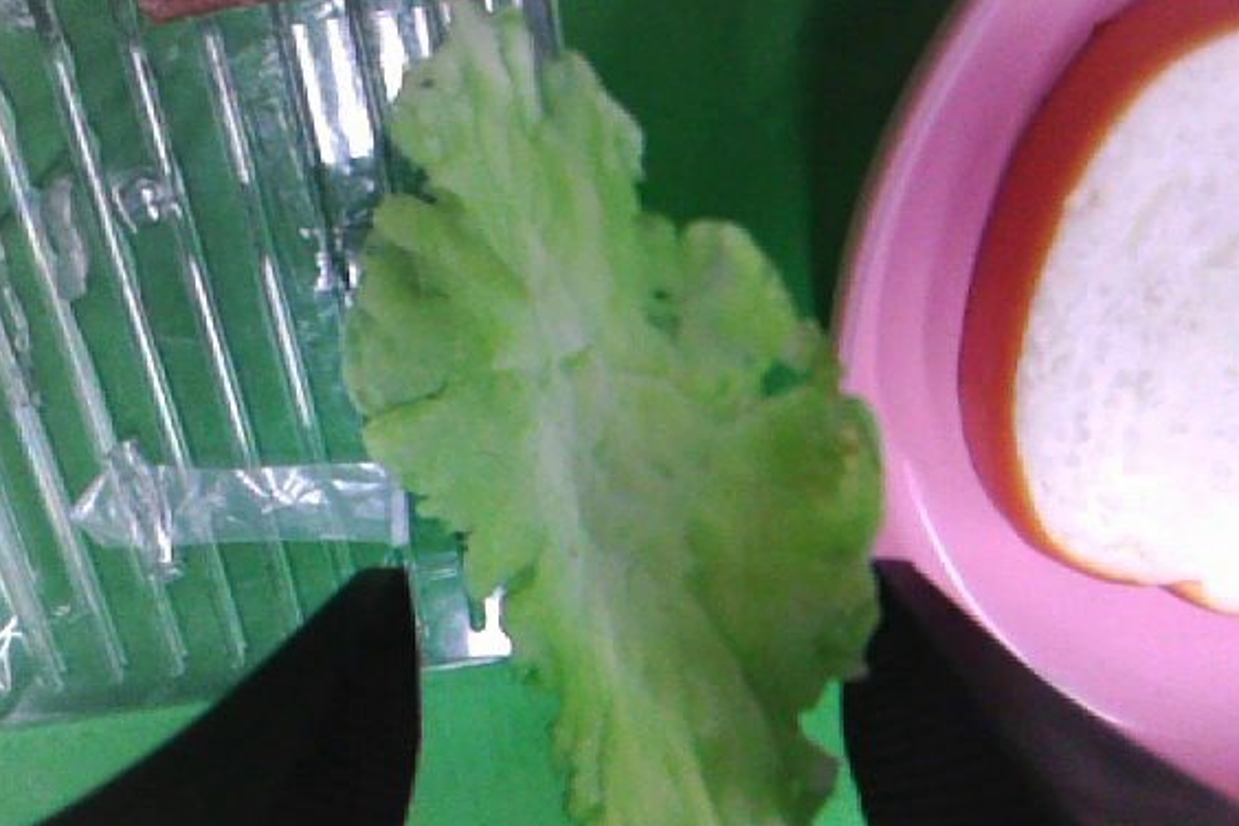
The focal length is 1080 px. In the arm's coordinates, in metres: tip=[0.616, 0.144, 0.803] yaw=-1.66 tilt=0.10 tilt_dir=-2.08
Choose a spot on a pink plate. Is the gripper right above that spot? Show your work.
Pink plate: at (1229, 695)
Where the gripper would land: (625, 641)
Gap right in the image ≈ 0.123 m
Gap up in the image ≈ -0.062 m
Image right, in the arm's axes = (cos(yaw), sin(yaw)) = (cos(-1.66), sin(-1.66)) = (-0.089, -0.996)
Image up, in the arm's axes = (-sin(yaw), cos(yaw)) = (0.996, -0.089)
Move = gap right × image right + gap up × image up = 0.123 × (-0.089, -0.996) + (-0.062) × (0.996, -0.089) = (-0.073, -0.117) m
Target = tip + move = (0.616, 0.144) + (-0.073, -0.117) = (0.543, 0.027) m
Length of the move = √((-0.073)² + (-0.117)²) = 0.138 m
Lined up (within 0.02 m)? 0.138 ≥ 0.02, so no
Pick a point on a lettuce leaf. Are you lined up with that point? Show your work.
Lettuce leaf: at (594, 381)
Where the gripper would land: (625, 641)
Gap right in the image ≈ -0.003 m
Gap up in the image ≈ 0.029 m
Image right, in the arm's axes = (cos(yaw), sin(yaw)) = (cos(-1.66), sin(-1.66)) = (-0.089, -0.996)
Image up, in the arm's axes = (-sin(yaw), cos(yaw)) = (0.996, -0.089)
Move = gap right × image right + gap up × image up = -0.003 × (-0.089, -0.996) + 0.029 × (0.996, -0.089) = (0.029, 0.000) m
Target = tip + move = (0.616, 0.144) + (0.029, 0.000) = (0.645, 0.144) m
Length of the move = √(0.029² + 0.000²) = 0.029 m
Lined up (within 0.02 m)? 0.029 ≥ 0.02, so no
